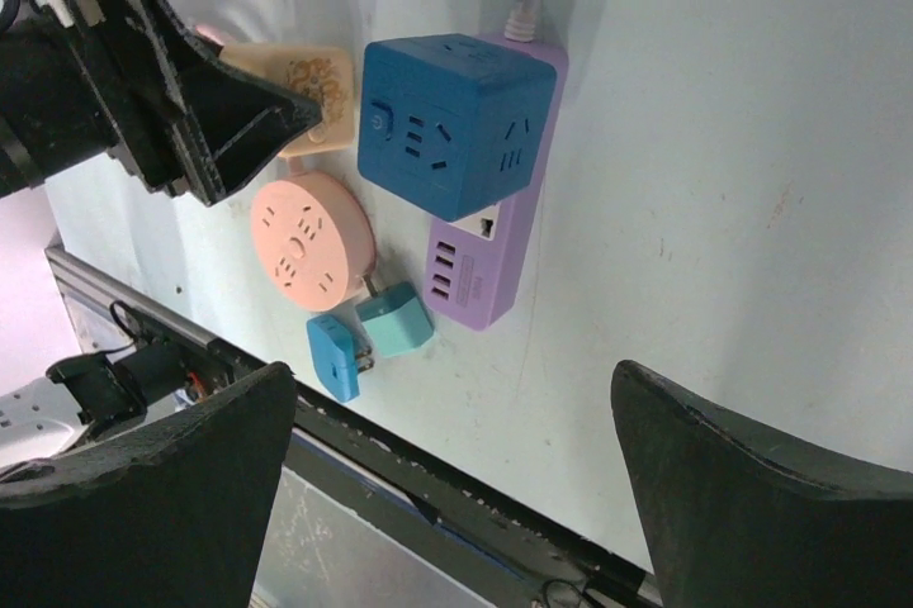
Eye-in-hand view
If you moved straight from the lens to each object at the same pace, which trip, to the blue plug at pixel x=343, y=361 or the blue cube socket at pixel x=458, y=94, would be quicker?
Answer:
the blue cube socket
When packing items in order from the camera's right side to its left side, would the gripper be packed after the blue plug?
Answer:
no
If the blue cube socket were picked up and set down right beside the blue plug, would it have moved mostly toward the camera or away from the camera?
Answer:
away from the camera
